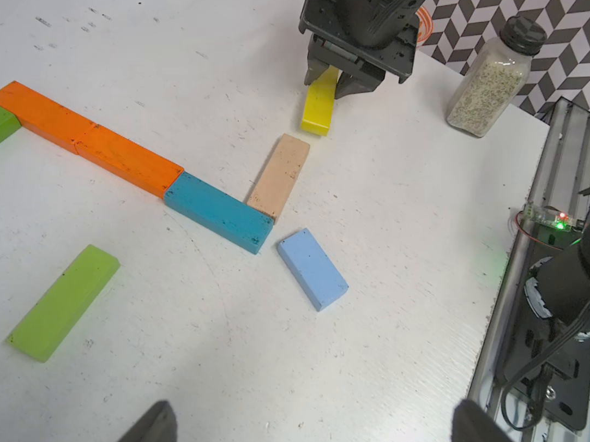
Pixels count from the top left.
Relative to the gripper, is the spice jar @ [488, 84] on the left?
No.
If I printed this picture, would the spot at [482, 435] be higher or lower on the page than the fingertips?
Lower.
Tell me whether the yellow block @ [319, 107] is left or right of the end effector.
Right.
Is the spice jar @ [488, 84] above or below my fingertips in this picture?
Above.
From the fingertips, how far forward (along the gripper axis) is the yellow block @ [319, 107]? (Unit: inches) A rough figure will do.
13in.
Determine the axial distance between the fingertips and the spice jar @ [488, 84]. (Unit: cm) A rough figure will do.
33cm.
